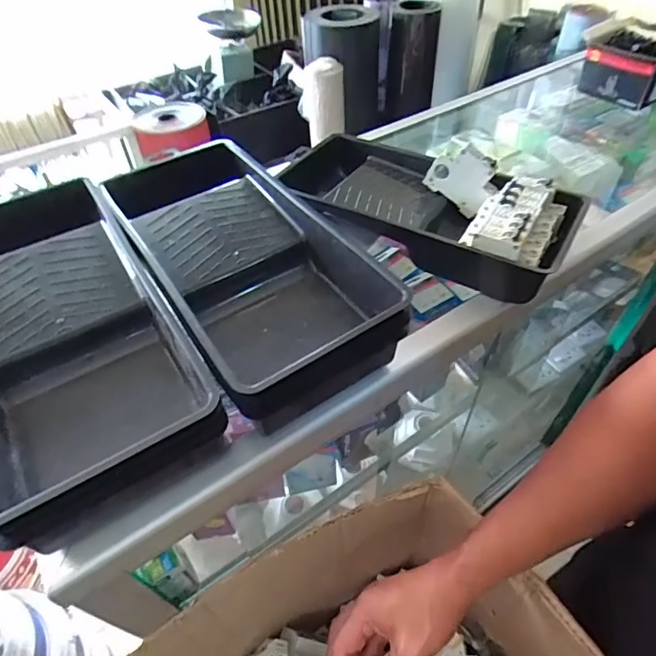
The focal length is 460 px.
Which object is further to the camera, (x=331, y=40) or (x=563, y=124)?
(x=331, y=40)

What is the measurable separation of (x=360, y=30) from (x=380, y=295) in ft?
6.014

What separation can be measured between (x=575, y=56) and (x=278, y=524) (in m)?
1.086

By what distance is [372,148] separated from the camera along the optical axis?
1.989 ft

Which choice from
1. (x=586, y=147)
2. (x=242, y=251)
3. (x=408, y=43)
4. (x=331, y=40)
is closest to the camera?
(x=242, y=251)

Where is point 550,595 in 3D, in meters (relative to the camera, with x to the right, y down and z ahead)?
(0.215, 0.259, 0.443)

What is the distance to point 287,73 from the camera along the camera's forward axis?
2114 millimetres

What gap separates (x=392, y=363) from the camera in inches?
15.90

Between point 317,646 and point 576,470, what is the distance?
0.460 meters

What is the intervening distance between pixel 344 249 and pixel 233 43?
7.988 feet

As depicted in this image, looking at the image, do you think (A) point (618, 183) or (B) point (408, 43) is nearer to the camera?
(A) point (618, 183)

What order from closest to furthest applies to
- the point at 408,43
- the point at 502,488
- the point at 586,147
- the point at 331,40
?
the point at 586,147
the point at 502,488
the point at 331,40
the point at 408,43

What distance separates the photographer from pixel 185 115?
4.835ft

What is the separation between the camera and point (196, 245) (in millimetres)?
438

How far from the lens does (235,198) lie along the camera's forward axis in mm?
476

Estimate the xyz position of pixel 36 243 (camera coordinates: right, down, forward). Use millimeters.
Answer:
(-275, -80, 431)

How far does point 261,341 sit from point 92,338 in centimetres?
13.7

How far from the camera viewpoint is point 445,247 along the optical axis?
1.465 feet

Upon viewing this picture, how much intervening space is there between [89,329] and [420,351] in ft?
0.932

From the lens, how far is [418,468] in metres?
0.836

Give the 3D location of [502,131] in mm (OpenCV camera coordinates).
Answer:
(348, -393, 913)

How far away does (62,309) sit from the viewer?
38.5 cm

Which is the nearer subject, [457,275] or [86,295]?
[86,295]
